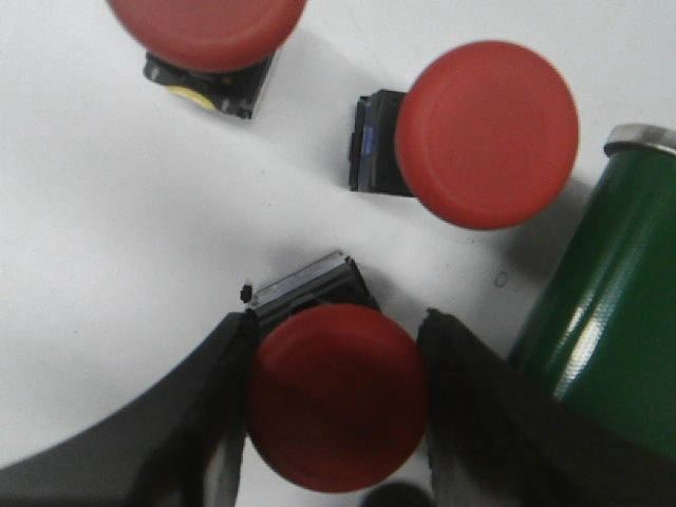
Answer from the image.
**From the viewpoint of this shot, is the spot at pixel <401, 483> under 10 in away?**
yes

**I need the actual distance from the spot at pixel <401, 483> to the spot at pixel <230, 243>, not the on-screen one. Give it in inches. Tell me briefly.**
4.2 in or so.

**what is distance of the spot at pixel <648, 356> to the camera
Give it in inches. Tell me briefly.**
Close to 4.7 in.

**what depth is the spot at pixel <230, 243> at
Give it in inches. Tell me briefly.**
That's 6.8 in.

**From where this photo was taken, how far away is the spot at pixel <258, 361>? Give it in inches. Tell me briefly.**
Looks like 4.3 in.

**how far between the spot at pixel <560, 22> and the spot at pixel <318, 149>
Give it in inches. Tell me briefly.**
Just about 3.8 in.

